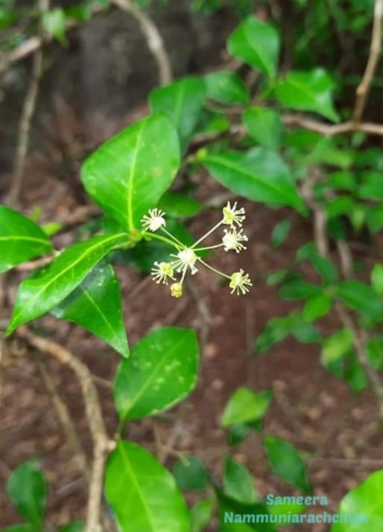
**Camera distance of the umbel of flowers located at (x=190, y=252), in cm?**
38.4 cm

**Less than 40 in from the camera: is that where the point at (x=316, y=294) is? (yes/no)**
yes

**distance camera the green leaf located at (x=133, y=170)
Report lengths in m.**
0.439 m

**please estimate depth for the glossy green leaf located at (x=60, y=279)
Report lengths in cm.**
39.4 cm

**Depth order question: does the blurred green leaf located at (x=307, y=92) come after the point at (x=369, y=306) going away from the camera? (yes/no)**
no

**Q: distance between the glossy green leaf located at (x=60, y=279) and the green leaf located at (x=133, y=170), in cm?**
7.2 cm

